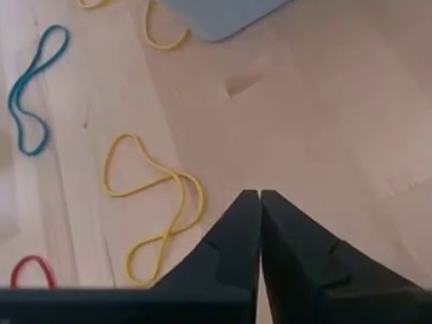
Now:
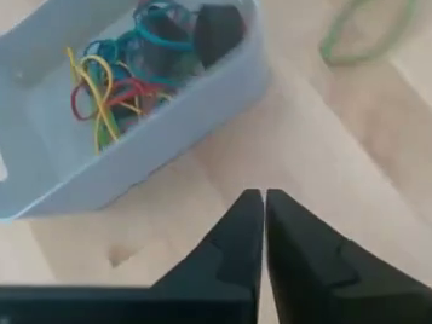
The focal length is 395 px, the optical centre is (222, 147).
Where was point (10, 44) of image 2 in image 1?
out of view
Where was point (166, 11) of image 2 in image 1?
out of view
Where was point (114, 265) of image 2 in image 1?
[231, 94]
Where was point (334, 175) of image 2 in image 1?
out of view
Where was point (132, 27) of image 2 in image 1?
out of view
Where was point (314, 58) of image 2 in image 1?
out of view
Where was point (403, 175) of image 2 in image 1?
out of view
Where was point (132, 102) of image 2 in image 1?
out of view
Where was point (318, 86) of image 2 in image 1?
out of view
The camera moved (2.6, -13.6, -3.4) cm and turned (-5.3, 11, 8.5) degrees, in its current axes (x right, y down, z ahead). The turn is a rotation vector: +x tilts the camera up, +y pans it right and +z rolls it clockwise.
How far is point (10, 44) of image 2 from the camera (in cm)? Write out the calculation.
In image 1: out of view, so can't triangulate
Depth ≈ 28.0 cm
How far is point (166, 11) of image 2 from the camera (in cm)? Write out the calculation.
In image 1: out of view, so can't triangulate
Depth ≈ 28.2 cm
